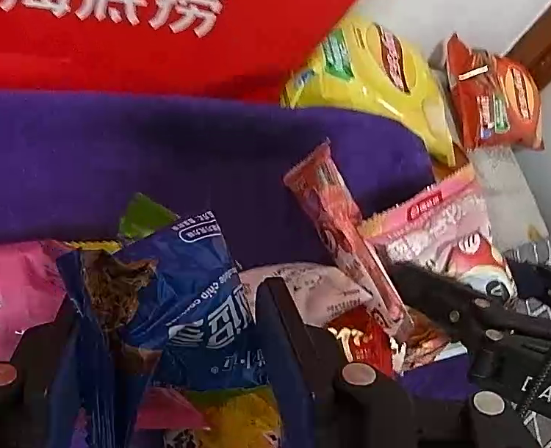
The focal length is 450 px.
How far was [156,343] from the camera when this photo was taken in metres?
0.098

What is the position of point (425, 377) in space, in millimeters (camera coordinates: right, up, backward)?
(94, -93, -255)

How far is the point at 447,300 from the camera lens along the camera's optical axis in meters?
0.185

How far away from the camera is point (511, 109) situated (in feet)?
1.528

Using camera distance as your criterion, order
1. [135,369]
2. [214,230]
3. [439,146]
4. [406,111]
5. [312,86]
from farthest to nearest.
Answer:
1. [439,146]
2. [406,111]
3. [312,86]
4. [214,230]
5. [135,369]

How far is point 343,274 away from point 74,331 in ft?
0.513

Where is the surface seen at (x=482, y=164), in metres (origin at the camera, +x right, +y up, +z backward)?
(0.224, 0.056, -0.446)

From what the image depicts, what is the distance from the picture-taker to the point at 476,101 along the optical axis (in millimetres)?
431

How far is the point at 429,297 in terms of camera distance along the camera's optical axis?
0.196 meters

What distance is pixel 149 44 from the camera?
0.188m

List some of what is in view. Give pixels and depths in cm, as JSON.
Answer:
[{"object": "blue snack packet", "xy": [178, 303], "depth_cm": 10.4}]

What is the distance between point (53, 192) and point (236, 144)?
104 mm

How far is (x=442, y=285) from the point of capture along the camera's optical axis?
0.631 feet

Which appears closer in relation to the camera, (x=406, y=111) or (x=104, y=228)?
(x=104, y=228)

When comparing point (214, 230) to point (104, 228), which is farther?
point (104, 228)

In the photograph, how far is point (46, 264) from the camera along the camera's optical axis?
0.127 m

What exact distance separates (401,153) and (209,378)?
0.767ft
